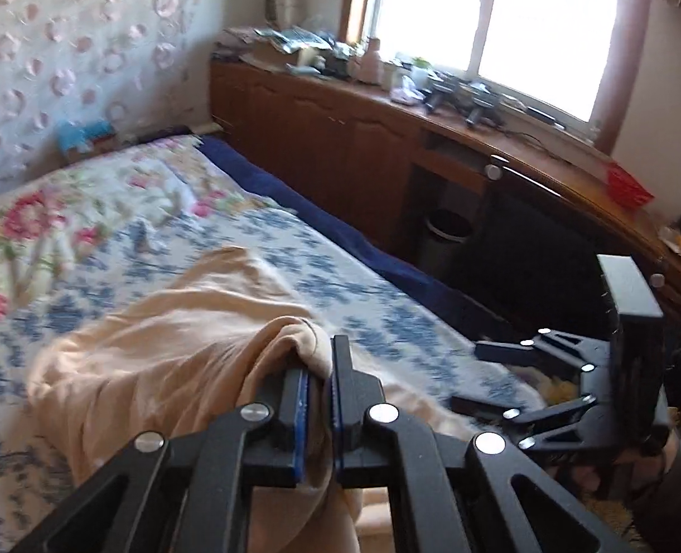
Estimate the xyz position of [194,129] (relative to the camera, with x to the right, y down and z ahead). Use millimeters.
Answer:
(-898, -909, 1854)

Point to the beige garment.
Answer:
(171, 350)

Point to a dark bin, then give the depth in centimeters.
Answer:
(447, 239), 149.2 centimeters

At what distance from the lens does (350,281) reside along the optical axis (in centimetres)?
41.8

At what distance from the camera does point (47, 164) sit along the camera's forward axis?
49.67 inches

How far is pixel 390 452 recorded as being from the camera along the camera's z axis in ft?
0.253

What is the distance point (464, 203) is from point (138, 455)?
1.565 meters

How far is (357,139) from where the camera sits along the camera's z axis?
1.349m

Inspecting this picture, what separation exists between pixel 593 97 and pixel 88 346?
178.8cm

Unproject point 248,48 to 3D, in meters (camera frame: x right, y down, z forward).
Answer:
(-0.488, -1.233, 1.515)

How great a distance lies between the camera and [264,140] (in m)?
1.724

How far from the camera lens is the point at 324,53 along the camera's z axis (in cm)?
150.0

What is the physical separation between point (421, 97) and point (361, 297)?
1.197 metres

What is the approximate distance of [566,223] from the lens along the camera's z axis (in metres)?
0.581

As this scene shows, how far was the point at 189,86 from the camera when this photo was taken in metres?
1.712

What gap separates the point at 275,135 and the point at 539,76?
1347 mm

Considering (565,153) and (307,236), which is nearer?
(307,236)

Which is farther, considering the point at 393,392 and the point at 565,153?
the point at 565,153

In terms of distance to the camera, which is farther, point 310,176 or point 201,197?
point 310,176
